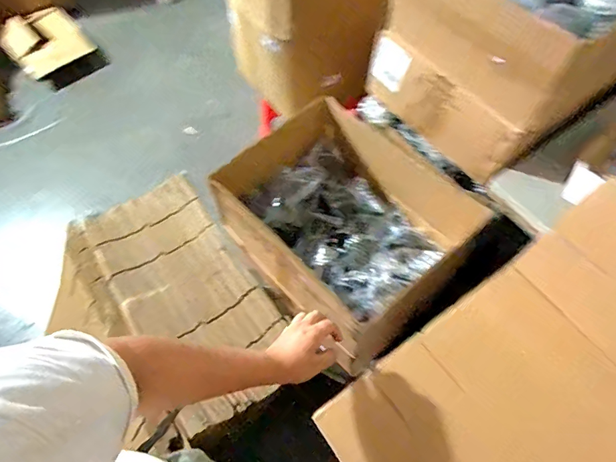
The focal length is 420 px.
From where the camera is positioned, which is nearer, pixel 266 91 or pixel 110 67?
pixel 266 91

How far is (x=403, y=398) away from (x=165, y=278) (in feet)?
2.34

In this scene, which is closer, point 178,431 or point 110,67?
point 178,431

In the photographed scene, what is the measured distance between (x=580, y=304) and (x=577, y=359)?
0.10 meters

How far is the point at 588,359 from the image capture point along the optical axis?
0.74 m

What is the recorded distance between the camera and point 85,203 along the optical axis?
2604mm

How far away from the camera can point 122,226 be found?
1231mm

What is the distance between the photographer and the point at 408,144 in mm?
960

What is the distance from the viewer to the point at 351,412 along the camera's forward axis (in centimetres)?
68.7

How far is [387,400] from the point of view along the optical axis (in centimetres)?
69.9

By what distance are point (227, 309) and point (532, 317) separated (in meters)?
0.69

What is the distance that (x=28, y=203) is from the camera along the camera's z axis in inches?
93.01

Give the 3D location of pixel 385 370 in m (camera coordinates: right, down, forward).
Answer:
(0.127, 0.229, 0.694)

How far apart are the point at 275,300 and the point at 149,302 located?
331 millimetres

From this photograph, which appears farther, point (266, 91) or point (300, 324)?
point (266, 91)

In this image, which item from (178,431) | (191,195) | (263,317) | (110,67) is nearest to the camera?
(178,431)

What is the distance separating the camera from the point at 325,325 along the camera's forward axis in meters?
0.61

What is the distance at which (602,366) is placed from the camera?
729 millimetres

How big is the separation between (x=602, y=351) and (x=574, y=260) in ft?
0.54

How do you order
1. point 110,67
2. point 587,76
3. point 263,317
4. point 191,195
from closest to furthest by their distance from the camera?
point 587,76, point 263,317, point 191,195, point 110,67

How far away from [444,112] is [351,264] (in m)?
0.40

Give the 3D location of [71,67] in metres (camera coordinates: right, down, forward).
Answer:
(-1.248, -0.862, 2.222)

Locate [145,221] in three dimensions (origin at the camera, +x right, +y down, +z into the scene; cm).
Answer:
(-47.6, -2.8, 123.3)
